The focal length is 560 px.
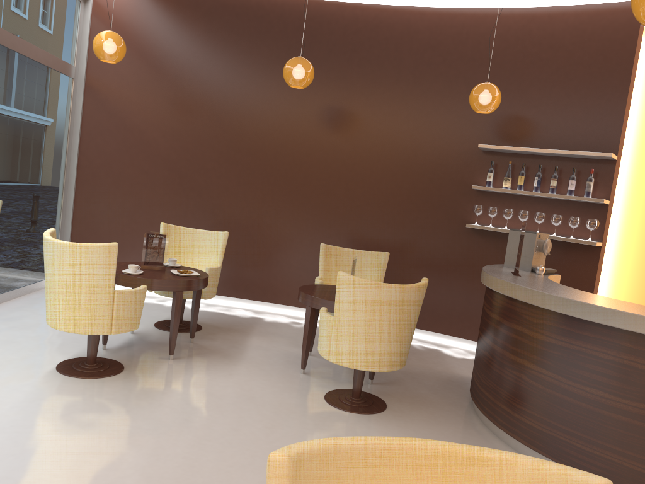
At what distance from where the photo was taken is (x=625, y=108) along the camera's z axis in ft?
18.1

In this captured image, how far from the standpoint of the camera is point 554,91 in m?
5.90

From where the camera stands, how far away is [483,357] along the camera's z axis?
4226 mm

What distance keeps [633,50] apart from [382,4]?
107 inches

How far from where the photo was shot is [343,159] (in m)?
6.71

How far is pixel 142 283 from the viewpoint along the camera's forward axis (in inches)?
176

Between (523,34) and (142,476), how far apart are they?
18.4ft

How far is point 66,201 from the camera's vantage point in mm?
6881

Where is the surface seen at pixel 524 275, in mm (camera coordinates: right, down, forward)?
(1587, 265, 4391)

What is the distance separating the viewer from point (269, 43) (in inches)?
265

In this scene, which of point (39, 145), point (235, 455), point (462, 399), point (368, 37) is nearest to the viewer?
point (235, 455)

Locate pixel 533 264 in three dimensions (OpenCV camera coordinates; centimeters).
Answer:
(182, 19, 480)

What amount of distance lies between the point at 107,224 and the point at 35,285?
3.58 feet

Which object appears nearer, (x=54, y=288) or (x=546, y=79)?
(x=54, y=288)

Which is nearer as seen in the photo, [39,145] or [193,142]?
[39,145]

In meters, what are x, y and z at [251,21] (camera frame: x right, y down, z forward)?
(-0.86, -2.65, 6.72)

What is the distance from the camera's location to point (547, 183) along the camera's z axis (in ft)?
19.5

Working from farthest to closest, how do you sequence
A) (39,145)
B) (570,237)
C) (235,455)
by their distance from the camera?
1. (39,145)
2. (570,237)
3. (235,455)

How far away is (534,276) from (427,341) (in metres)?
2.27

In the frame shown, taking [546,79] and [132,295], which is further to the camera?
[546,79]

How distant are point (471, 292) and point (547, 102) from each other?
7.23 feet

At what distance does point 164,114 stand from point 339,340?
4.21 metres

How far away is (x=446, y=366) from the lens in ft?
18.2
